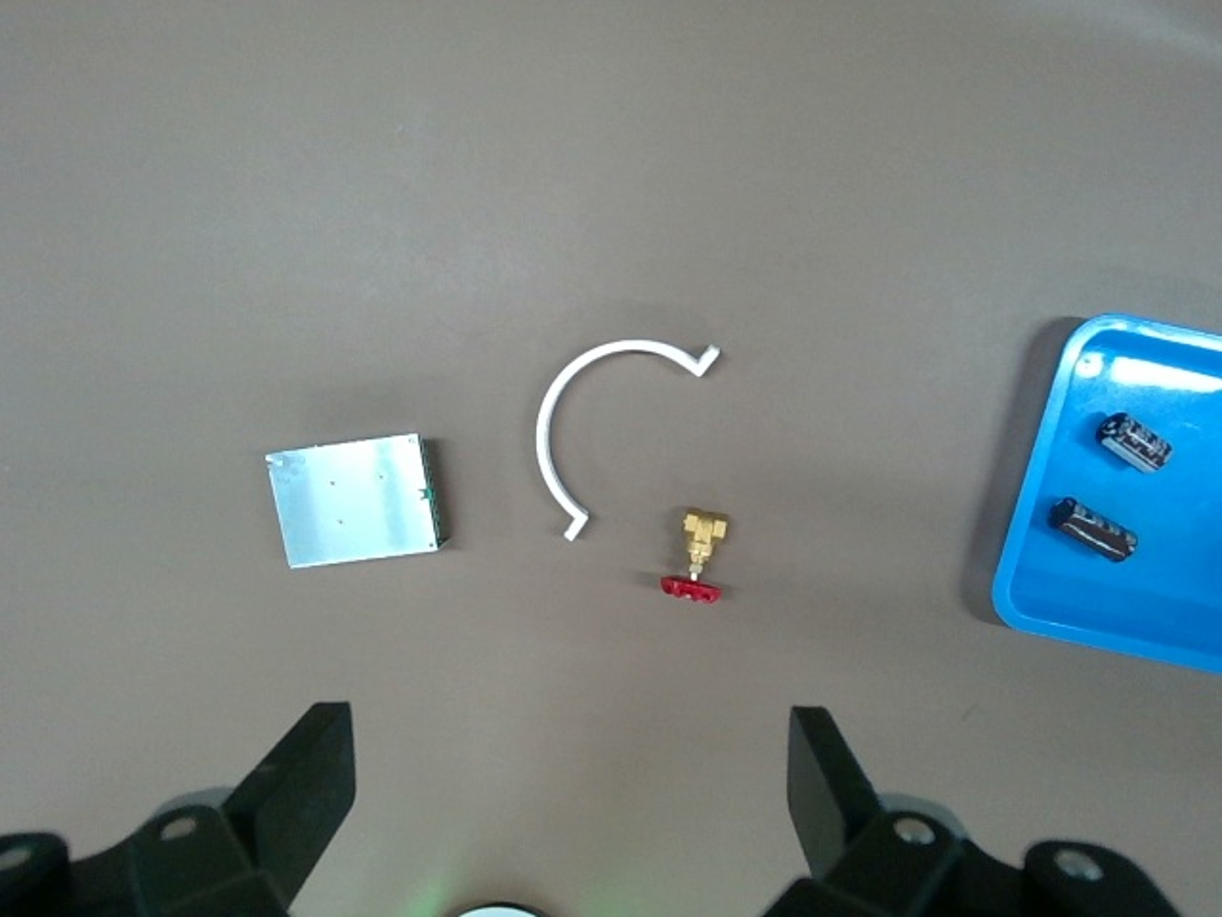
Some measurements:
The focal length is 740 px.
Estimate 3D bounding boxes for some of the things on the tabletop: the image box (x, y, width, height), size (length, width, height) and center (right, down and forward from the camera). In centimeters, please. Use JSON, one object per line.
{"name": "white curved plastic part", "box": [537, 340, 183, 201], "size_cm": [19.4, 9.3, 2.3], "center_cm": [-0.6, -3.9, 61.4]}
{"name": "brass valve", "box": [684, 508, 43, 73], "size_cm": [5.0, 3.2, 2.7], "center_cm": [7.7, 6.9, 62.4]}

